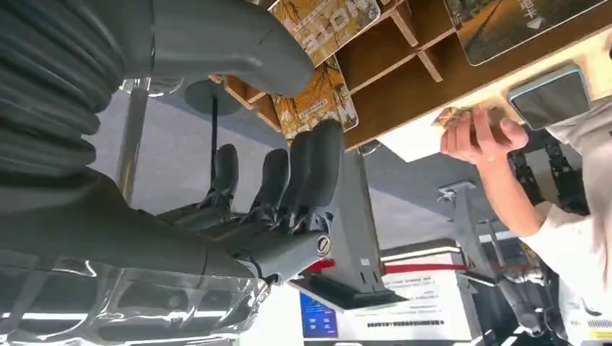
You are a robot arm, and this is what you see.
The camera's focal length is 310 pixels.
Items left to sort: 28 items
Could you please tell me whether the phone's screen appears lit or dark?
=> The phone's screen appears dark.
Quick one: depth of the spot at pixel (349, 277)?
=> 119.7 cm.
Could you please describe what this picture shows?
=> A dark robotic hand with black fingertips is in the foreground, near a wooden compartmented structure with patterned cards or packets, while a person's hand rests on a pale surface beside a phone.
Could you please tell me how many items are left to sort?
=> There are 28 items left to sort.
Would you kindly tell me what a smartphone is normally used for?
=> Making calls and sending messages.
